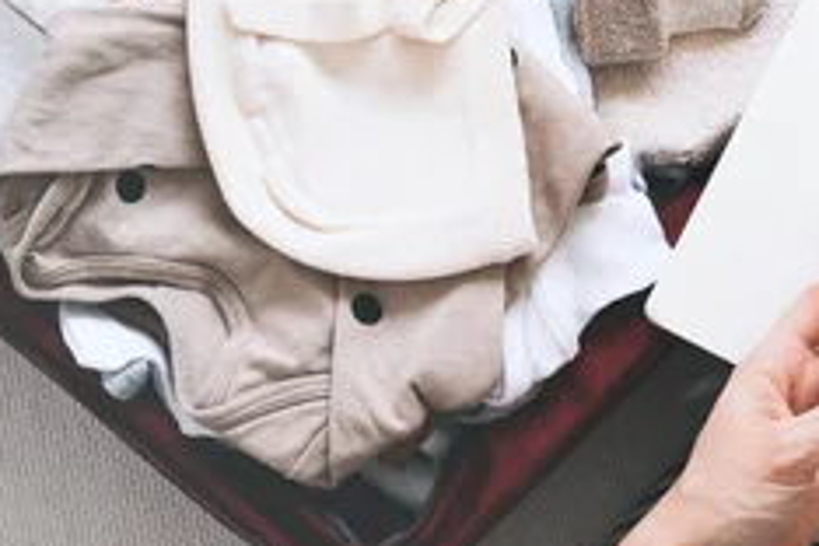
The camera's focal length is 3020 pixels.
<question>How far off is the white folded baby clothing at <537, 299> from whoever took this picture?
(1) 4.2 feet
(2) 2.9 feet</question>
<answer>1</answer>
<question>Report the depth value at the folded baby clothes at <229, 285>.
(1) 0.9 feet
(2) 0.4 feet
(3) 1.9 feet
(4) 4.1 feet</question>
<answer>4</answer>
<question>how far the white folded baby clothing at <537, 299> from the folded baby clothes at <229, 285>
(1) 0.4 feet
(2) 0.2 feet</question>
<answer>1</answer>
